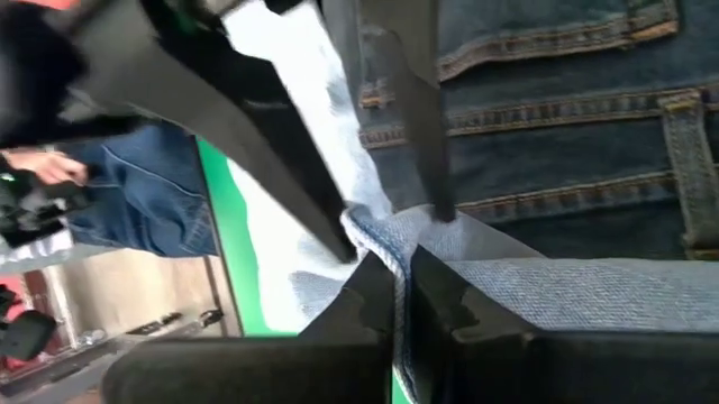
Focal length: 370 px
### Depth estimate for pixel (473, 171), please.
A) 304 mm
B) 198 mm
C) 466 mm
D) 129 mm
B

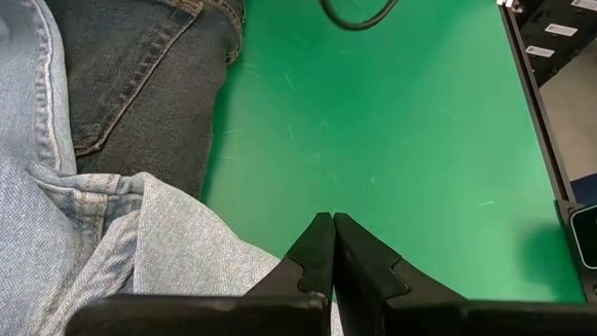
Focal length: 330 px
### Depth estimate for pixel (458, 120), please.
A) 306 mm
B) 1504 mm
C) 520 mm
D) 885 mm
A

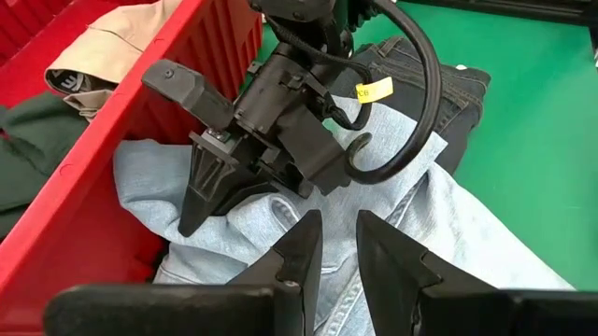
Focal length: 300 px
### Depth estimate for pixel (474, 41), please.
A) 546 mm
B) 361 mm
A

